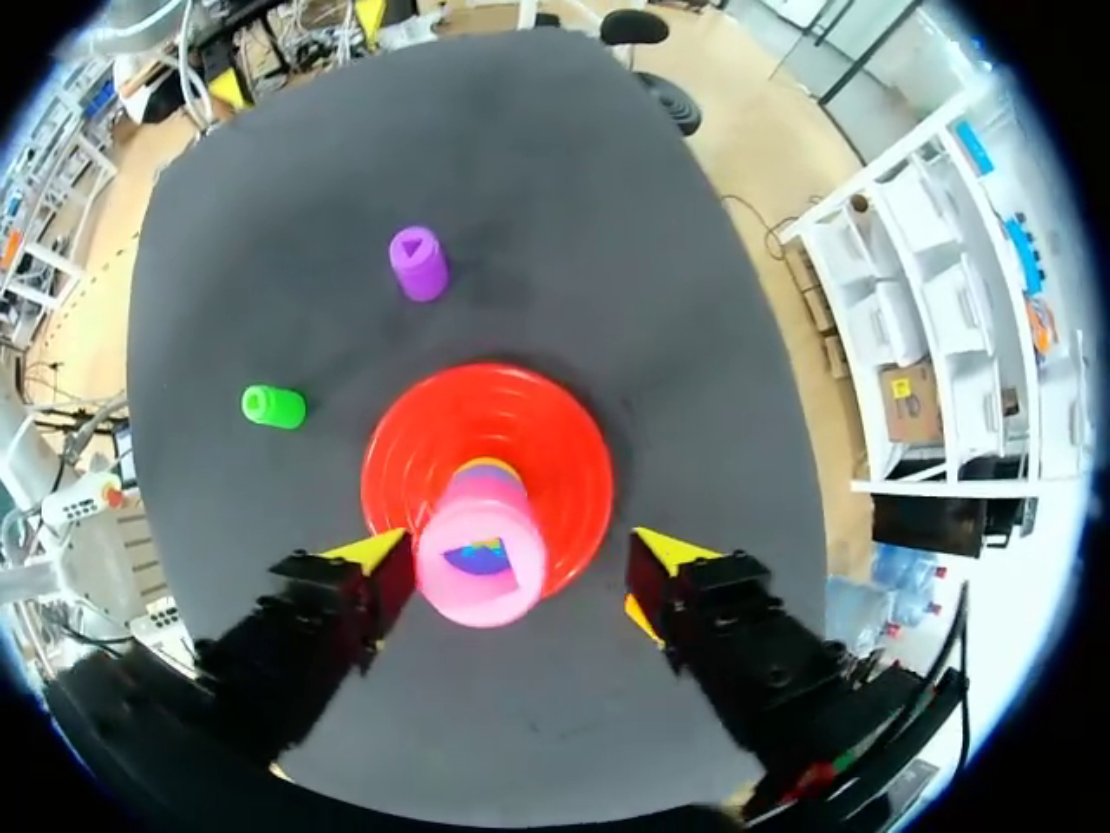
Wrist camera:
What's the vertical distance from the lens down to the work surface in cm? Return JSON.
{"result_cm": 25.3}
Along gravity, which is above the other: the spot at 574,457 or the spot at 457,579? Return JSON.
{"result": "spot at 457,579"}
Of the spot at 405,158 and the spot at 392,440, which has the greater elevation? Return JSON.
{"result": "spot at 392,440"}
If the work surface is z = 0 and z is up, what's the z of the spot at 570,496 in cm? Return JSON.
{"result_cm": 2.2}
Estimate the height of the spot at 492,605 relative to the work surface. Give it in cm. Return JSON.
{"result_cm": 15.7}
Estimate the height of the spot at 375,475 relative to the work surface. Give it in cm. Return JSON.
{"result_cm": 2.2}
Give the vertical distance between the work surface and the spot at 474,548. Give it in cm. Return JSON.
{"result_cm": 15.7}
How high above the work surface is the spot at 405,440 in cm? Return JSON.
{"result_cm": 2.2}
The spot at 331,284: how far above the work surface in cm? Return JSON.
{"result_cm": 0.0}
